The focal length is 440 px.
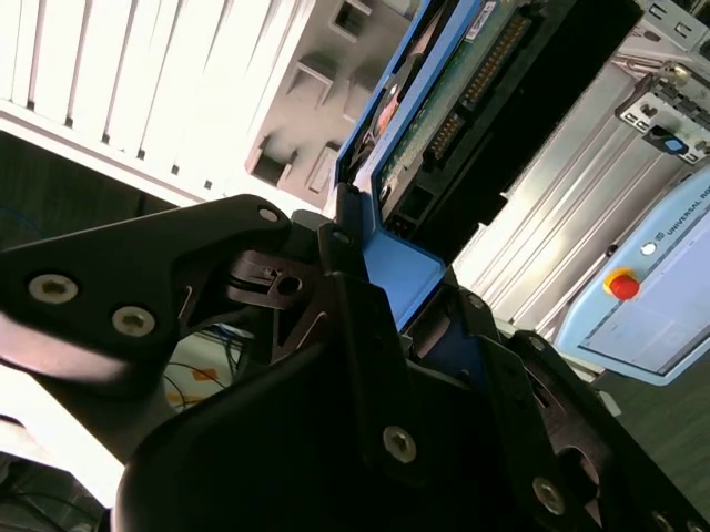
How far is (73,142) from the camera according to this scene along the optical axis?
48.6 centimetres

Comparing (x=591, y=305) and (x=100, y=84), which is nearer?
(x=100, y=84)

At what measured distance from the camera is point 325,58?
1.420ft

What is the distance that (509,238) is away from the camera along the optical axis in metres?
0.545

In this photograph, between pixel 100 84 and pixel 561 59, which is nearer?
pixel 561 59

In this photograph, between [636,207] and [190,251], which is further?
[636,207]

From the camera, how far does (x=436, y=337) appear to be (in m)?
0.129

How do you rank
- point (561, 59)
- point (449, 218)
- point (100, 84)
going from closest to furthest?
point (561, 59)
point (449, 218)
point (100, 84)

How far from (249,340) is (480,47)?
1.355 metres

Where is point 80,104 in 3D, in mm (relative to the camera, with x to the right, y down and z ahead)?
(-295, -171, 469)

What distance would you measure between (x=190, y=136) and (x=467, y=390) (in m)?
0.473

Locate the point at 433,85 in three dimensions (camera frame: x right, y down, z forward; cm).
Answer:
(2.6, -5.9, 14.4)

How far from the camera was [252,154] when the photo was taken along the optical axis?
47.2 centimetres

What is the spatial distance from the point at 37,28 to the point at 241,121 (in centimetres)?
21.3

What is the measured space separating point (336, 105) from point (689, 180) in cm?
38.3

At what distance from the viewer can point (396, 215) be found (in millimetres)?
134

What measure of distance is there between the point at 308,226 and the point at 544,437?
7.7 centimetres

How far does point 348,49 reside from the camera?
16.90 inches

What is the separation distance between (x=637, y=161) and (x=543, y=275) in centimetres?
17.1

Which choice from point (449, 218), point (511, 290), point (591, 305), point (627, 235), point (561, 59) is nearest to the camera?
point (561, 59)

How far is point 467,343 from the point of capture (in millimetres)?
112

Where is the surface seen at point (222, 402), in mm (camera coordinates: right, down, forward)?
(-20, 21, 67)

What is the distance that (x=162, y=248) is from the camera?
86 mm
